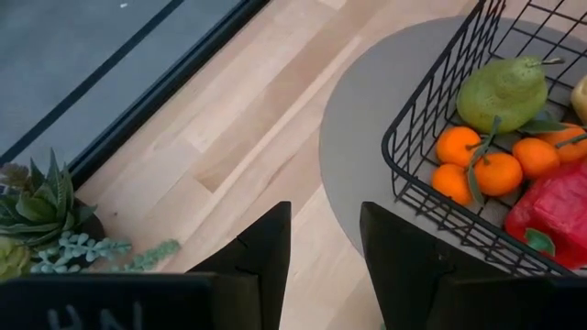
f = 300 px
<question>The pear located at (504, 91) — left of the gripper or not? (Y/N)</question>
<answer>N.</answer>
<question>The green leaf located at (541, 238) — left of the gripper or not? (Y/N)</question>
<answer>N.</answer>
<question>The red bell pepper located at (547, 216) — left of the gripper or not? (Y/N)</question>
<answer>N.</answer>
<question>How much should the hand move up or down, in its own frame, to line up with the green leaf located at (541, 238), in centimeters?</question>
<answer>Move 8.9 cm down.</answer>
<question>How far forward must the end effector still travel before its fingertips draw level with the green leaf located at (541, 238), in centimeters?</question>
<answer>Close to 12.2 cm.</answer>
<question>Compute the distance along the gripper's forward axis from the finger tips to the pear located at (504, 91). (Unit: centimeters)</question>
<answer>Still 19.0 cm.</answer>
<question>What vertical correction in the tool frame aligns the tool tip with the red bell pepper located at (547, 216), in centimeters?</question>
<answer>It's 6.8 cm down in the gripper's frame.</answer>
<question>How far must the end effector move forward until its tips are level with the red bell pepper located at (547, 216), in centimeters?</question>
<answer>Approx. 12.2 cm.</answer>
